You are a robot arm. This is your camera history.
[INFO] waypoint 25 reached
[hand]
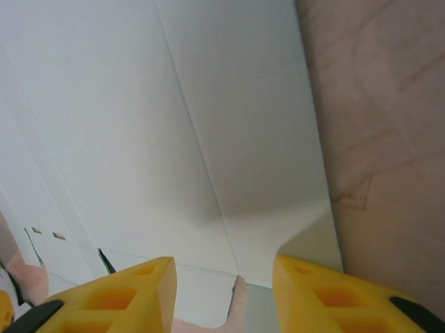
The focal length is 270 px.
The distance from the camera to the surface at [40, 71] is 138 mm.
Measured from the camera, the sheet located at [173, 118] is 101 mm away.
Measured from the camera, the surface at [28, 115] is 164 mm away.
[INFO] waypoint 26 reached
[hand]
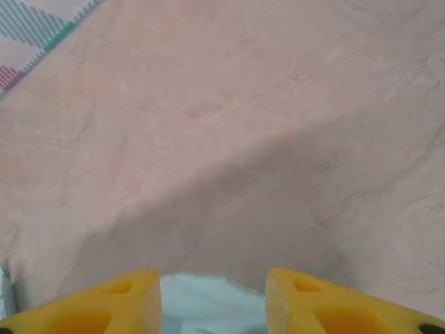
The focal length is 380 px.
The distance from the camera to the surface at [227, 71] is 288 mm.
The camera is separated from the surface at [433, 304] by 187 mm.
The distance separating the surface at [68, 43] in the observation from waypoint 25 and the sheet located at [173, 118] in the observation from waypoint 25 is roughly 63 mm.
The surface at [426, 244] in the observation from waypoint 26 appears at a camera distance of 191 mm.
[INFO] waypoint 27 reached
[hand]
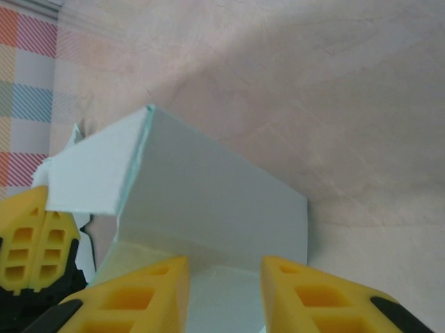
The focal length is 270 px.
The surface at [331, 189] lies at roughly 141 mm from the camera.
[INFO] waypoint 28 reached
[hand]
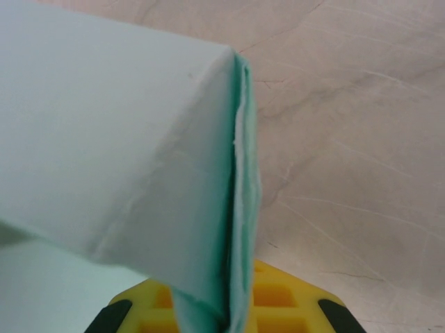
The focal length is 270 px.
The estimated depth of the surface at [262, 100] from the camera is 140 mm.
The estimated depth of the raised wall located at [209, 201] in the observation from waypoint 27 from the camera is 100 mm.
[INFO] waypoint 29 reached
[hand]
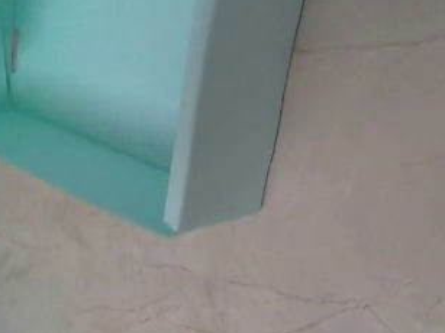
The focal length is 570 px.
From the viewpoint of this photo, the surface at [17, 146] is 233 mm away.
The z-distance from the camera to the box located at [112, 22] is 230 mm.
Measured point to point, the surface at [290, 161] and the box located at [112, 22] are 95 mm apart.
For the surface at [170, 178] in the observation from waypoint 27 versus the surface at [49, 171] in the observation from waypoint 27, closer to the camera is the surface at [170, 178] in the observation from waypoint 27.
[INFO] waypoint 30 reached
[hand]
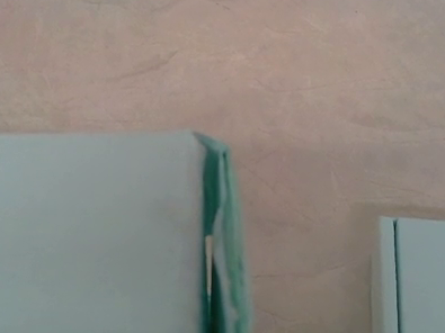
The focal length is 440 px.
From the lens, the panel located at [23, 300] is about 54 mm away.
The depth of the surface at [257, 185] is 280 mm.
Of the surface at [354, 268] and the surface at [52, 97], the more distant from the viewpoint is the surface at [52, 97].
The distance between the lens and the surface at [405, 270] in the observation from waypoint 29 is 166 mm.
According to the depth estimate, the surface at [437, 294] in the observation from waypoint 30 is 183 mm from the camera.
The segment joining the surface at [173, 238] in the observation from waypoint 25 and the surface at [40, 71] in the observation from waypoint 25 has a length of 109 mm.
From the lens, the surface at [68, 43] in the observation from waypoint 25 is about 118 mm away.
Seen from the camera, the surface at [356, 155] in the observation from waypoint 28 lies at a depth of 120 mm.
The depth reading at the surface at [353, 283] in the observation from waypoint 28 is 117 mm.
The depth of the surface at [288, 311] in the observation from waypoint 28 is 58 mm.
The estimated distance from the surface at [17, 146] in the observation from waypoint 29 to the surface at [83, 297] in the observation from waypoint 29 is 77 mm.
